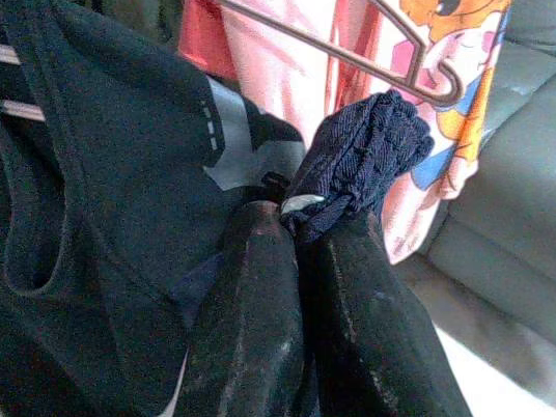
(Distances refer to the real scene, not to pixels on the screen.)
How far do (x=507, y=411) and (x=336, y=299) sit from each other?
0.945m

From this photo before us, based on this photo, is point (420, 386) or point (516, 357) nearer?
point (420, 386)

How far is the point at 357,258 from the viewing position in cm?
6.8

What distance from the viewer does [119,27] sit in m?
0.201

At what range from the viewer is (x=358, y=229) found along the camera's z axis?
2.89 inches

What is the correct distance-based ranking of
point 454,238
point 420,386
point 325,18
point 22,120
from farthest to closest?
point 454,238
point 325,18
point 22,120
point 420,386

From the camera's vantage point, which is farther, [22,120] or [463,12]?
[463,12]

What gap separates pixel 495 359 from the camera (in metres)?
0.881

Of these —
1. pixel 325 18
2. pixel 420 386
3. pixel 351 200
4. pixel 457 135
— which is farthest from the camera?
pixel 457 135

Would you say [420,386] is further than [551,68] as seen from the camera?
No

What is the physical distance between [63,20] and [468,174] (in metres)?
0.583

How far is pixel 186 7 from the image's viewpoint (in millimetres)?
509

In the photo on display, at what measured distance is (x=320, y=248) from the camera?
73mm

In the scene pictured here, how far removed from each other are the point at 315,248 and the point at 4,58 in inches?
8.52

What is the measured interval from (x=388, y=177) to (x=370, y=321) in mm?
33

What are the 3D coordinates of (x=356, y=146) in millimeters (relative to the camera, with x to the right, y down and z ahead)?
(15, -12, 80)

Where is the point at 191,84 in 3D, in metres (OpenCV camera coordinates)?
(-0.046, -0.066, 0.222)

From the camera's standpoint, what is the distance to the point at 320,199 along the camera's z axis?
0.077 meters

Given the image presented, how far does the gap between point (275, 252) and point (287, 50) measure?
447mm

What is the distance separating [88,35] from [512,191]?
0.671m

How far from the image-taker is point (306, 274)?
0.074 m

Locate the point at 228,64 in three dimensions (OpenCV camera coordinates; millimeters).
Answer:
(-62, -181, 528)

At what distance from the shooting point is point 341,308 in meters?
0.063
